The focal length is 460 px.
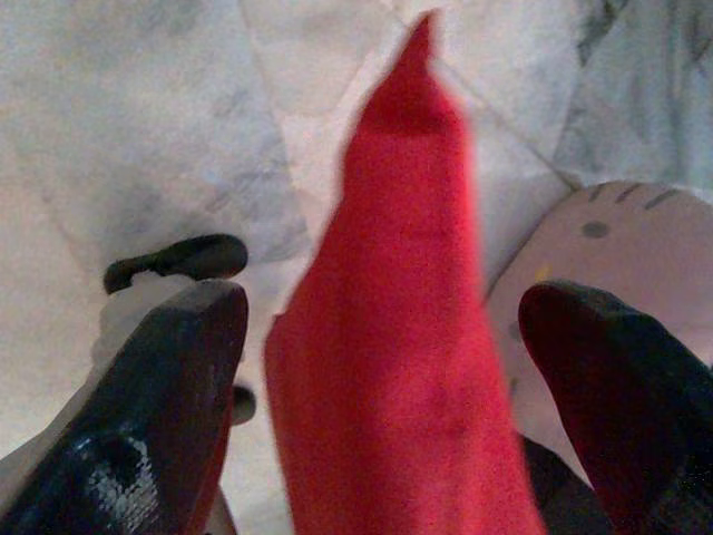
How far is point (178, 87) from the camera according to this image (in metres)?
0.559

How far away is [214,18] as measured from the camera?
550mm

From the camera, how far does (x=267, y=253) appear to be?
0.653 meters

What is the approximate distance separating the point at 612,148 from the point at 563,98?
0.152 m

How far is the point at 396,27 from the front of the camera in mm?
619

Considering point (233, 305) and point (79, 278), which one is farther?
point (79, 278)

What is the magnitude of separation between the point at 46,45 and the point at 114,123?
3.99 inches

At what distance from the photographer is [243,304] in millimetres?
100

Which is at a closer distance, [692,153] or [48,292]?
[48,292]

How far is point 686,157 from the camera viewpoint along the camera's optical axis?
2.865 feet

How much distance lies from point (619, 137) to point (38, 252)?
3.075 feet

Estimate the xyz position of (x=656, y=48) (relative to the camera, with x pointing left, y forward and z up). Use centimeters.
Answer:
(-52.3, 78.3, 38.5)

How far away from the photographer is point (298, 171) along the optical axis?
24.81 inches

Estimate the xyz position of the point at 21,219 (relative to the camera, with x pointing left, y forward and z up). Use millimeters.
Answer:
(414, 548, 59)

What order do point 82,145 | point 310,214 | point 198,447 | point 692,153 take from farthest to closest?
1. point 692,153
2. point 310,214
3. point 82,145
4. point 198,447

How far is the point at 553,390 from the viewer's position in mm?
93

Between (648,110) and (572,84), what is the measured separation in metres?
0.193
